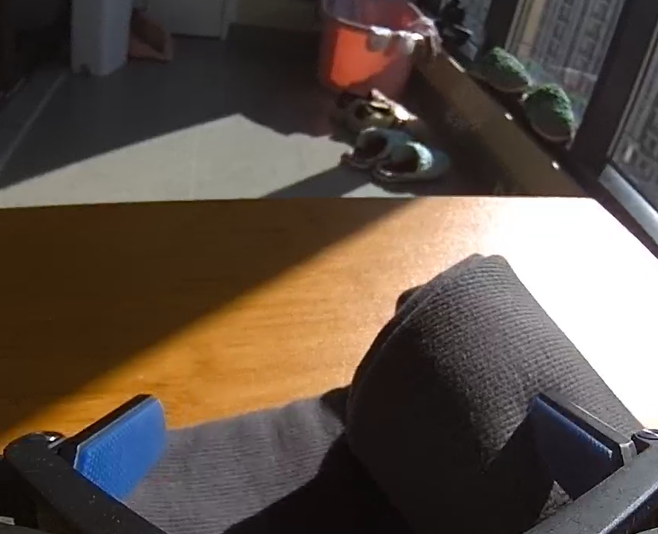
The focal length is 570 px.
> Point to a wooden table. If something is missing from the image, reply absent.
(34, 308)
